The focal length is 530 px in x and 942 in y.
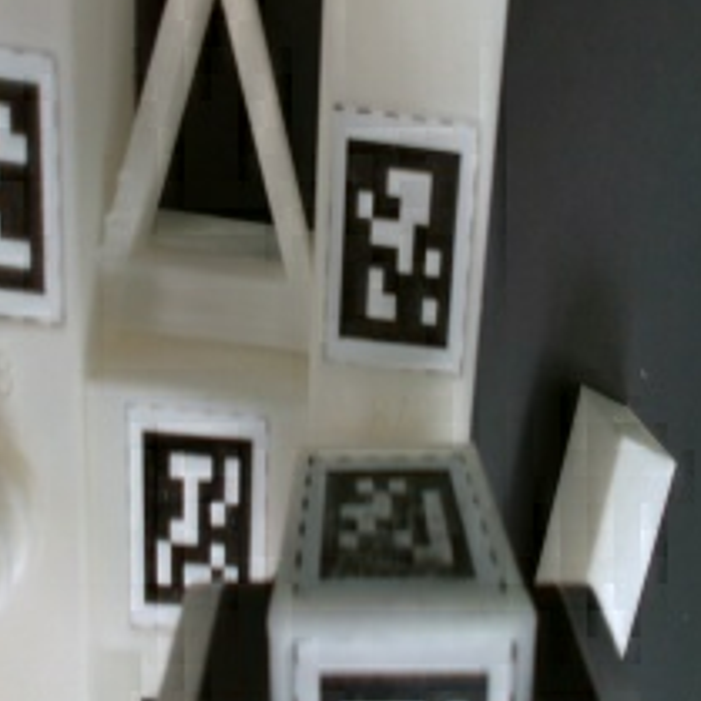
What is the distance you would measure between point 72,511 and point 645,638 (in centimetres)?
22.4

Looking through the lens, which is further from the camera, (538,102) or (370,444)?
(538,102)

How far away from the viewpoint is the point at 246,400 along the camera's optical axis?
3.76 inches

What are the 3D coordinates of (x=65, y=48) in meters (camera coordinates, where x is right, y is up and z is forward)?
(-0.046, 0.027, 0.085)

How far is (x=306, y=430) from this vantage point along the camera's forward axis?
0.10 metres

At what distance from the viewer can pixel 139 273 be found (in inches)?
3.90

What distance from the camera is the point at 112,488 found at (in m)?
0.10

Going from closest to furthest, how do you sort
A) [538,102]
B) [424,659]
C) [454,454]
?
[424,659]
[454,454]
[538,102]

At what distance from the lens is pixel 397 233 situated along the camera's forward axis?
0.299 ft

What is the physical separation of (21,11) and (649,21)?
0.19 metres

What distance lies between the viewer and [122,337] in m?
0.10

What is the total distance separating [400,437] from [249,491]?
0.093 ft

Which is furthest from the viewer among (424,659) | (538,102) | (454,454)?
(538,102)

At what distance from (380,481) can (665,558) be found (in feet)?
0.63

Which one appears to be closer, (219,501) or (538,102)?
(219,501)

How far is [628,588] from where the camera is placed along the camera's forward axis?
0.18 meters

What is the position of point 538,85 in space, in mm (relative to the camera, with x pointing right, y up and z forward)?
(66, 53, 186)

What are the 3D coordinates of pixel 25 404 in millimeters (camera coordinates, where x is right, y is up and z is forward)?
(-57, -5, 93)

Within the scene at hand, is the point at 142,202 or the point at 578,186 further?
the point at 578,186

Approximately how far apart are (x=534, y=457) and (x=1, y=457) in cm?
17.8

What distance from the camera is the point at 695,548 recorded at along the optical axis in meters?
0.22

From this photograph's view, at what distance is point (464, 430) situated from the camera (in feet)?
0.32
